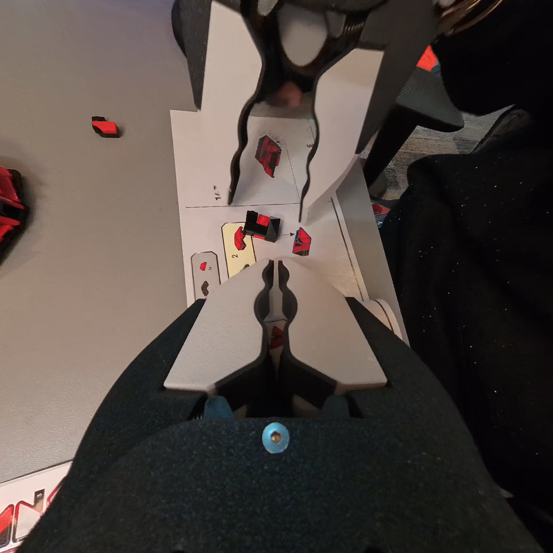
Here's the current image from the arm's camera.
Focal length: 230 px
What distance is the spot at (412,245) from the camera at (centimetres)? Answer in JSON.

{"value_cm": 22.5}

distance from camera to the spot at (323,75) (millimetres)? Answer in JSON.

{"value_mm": 106}

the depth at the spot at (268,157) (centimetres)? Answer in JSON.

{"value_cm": 19.5}

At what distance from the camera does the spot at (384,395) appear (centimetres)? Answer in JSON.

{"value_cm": 6.1}

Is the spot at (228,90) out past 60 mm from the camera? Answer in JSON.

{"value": true}

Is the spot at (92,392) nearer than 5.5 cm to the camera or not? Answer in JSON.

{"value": false}

